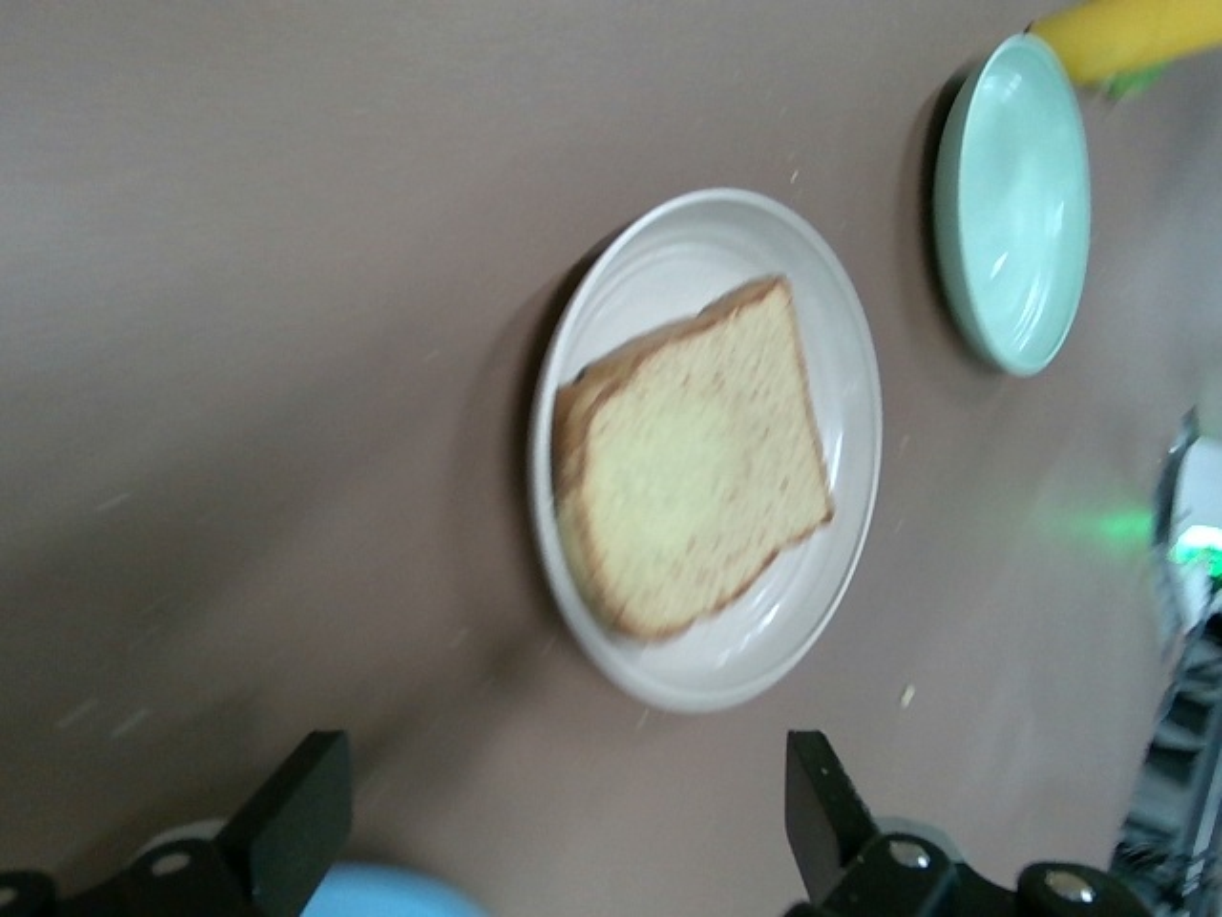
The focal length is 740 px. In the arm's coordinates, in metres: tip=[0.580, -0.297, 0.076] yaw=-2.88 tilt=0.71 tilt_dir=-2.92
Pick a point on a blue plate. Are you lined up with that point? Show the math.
Blue plate: at (354, 889)
Going straight down, the gripper lands at: (400, 645)
Gap right in the picture: about -0.025 m
Gap up in the picture: about -0.063 m
Picture right, in the arm's axes = (cos(yaw), sin(yaw)) = (cos(-2.88), sin(-2.88)) = (-0.966, -0.259)
Picture up, in the arm's axes = (-sin(yaw), cos(yaw)) = (0.259, -0.966)
Move = gap right * picture right + gap up * picture up = -0.025 * (-0.966, -0.259) + (-0.063) * (0.259, -0.966) = (0.008, 0.067) m
New position = tip + move = (0.580, -0.297) + (0.008, 0.067) = (0.588, -0.230) m
Length of the move = sqrt(0.008^2 + 0.067^2) = 0.067 m
Lined up (within 0.02 m)? 0.067 >= 0.02, so no
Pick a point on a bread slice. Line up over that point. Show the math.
Bread slice: at (690, 476)
Going straight down, the gripper lands at: (400, 645)
Gap right in the picture: about 0.105 m
Gap up in the picture: about 0.044 m
Picture right, in the arm's axes = (cos(yaw), sin(yaw)) = (cos(-2.88), sin(-2.88)) = (-0.966, -0.259)
Picture up, in the arm's axes = (-sin(yaw), cos(yaw)) = (0.259, -0.966)
Move = gap right * picture right + gap up * picture up = 0.105 * (-0.966, -0.259) + 0.044 * (0.259, -0.966) = (-0.090, -0.070) m
New position = tip + move = (0.580, -0.297) + (-0.090, -0.070) = (0.490, -0.367) m
Length of the move = sqrt((-0.090)^2 + (-0.070)^2) = 0.114 m
Lined up before moving (within 0.02 m)? 0.114 >= 0.02, so no
